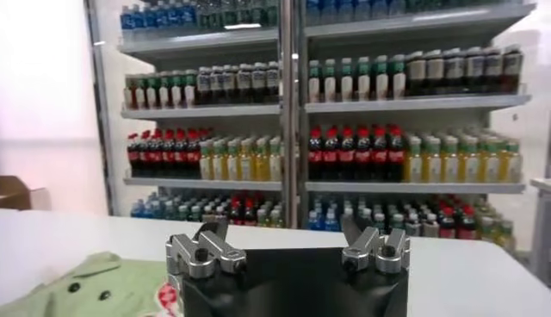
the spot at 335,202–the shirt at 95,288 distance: 1.20 metres
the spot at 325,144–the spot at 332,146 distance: 0.04 metres
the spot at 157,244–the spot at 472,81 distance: 1.30 metres
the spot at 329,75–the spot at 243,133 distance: 0.62 metres
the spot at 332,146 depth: 1.30 metres
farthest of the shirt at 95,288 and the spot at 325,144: The spot at 325,144
